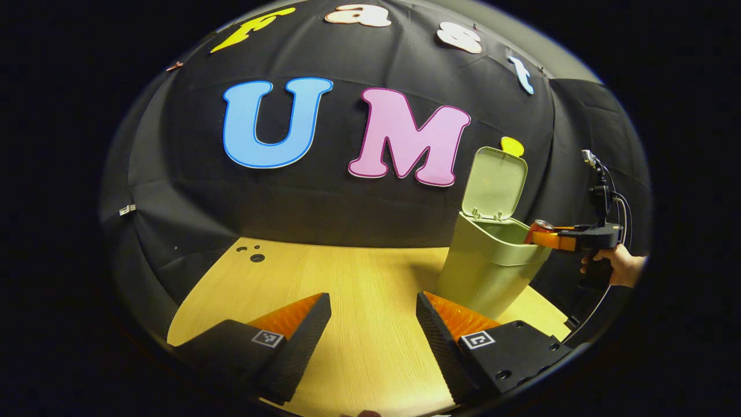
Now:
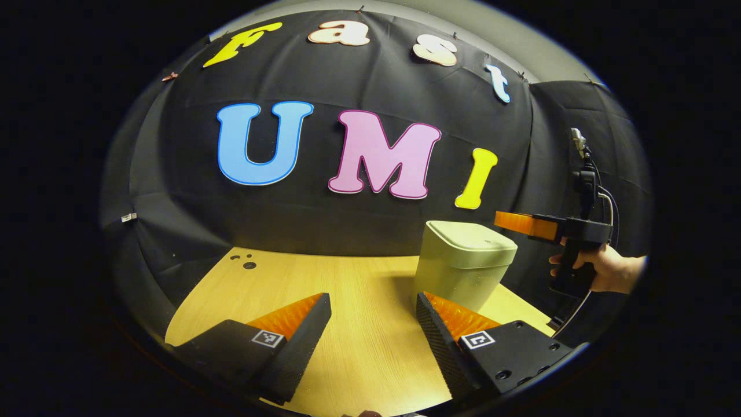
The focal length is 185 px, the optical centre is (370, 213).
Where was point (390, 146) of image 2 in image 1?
[418, 127]
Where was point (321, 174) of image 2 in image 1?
[340, 157]
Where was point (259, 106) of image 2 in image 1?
[271, 83]
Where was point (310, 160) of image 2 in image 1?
[328, 141]
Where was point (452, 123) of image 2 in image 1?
[481, 108]
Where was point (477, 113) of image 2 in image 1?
[504, 101]
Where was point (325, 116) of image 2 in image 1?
[344, 95]
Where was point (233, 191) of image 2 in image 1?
[240, 176]
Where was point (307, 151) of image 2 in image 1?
[325, 130]
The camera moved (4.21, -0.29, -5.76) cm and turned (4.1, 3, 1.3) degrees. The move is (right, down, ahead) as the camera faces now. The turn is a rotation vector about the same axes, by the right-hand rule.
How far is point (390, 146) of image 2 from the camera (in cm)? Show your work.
In image 1: (418, 127)
Lens distortion: too large to triangulate
Depth by eye ≈ 55.1 cm
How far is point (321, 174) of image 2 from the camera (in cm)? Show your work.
In image 1: (340, 157)
Lens distortion: too large to triangulate
Depth by eye ≈ 54.4 cm
